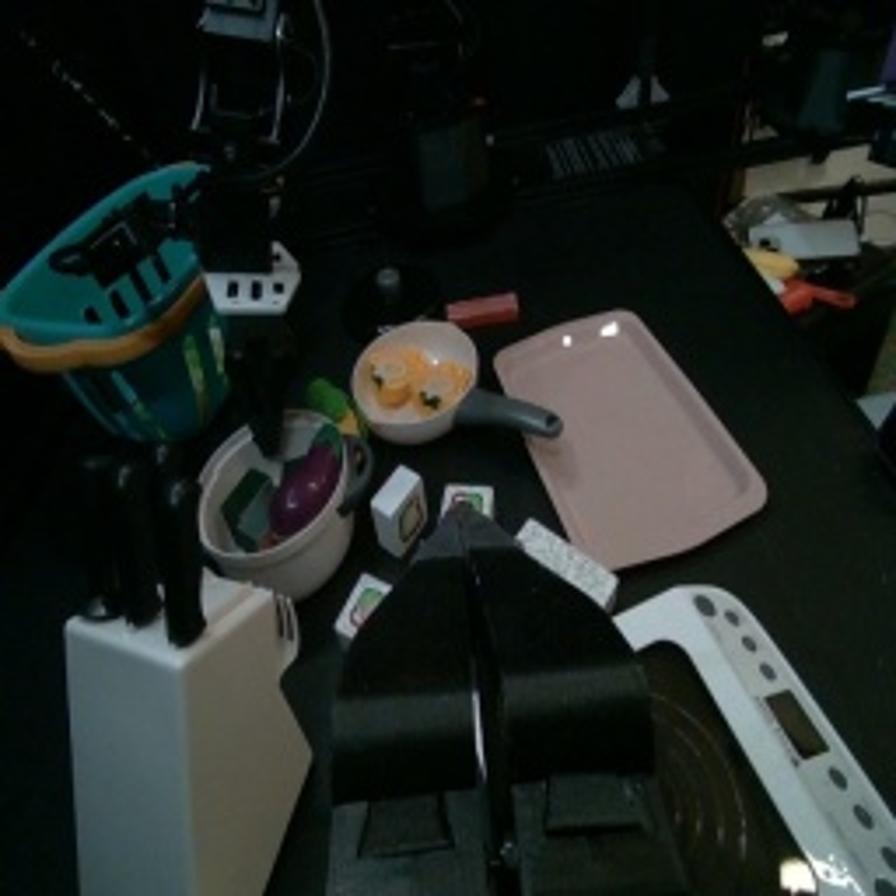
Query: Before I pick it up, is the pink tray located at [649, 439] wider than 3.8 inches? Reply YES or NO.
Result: YES
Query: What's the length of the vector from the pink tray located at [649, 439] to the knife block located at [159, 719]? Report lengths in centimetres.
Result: 35.1
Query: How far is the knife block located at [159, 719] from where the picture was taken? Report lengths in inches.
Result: 8.8
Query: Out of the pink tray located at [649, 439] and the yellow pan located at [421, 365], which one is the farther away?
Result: yellow pan
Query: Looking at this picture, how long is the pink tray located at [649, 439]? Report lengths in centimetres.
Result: 20.3
